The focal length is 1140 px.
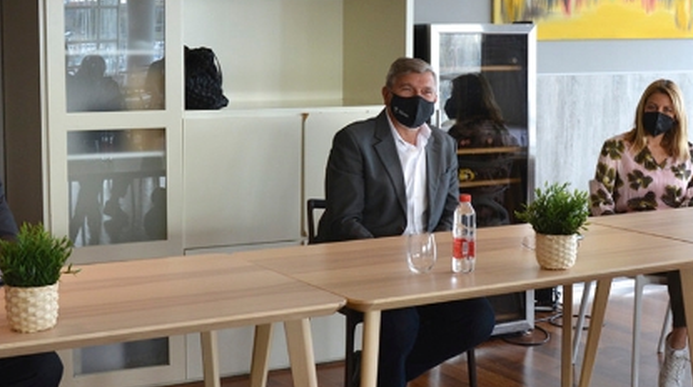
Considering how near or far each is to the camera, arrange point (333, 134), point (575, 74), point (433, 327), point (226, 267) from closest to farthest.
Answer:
1. point (226, 267)
2. point (433, 327)
3. point (333, 134)
4. point (575, 74)

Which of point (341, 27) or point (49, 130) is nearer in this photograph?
point (49, 130)

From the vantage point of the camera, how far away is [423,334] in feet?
12.6

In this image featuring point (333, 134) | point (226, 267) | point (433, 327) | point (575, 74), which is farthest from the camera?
point (575, 74)

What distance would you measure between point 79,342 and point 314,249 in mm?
1102

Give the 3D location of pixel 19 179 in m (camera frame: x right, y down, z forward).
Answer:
(-1.27, -0.06, 4.41)

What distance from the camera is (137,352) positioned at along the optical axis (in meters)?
4.43

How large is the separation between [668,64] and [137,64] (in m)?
3.35

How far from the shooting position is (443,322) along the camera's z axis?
12.5 feet

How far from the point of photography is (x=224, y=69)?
15.8ft

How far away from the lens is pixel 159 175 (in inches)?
171

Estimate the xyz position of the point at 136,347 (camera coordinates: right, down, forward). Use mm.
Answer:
(-816, 599, 4438)

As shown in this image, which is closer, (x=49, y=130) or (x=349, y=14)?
(x=49, y=130)

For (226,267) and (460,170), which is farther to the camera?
(460,170)

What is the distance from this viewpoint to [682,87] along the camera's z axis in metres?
6.43

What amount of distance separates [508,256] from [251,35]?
1.94 metres

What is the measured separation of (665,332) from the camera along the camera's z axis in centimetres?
474

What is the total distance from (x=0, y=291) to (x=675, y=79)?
4565 millimetres

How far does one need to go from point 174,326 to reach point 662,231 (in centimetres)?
193

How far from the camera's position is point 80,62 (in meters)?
4.15

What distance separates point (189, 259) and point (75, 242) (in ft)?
3.97

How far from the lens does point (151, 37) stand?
168 inches

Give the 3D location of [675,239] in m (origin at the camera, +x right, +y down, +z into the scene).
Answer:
(1.05, 0.15, 3.64)
